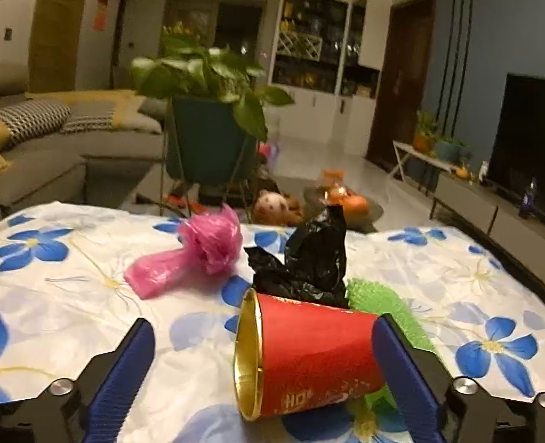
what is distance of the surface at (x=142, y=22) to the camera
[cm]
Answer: Estimated at 410.0 cm.
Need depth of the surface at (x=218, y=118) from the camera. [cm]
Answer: 52.0 cm.
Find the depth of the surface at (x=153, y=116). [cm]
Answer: It's roughly 179.1 cm from the lens.
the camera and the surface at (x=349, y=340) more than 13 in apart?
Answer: No.
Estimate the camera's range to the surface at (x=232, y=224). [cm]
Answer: 29.4 cm, roughly.
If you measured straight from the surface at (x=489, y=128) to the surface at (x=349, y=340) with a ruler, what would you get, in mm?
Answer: My estimate is 2755 mm.
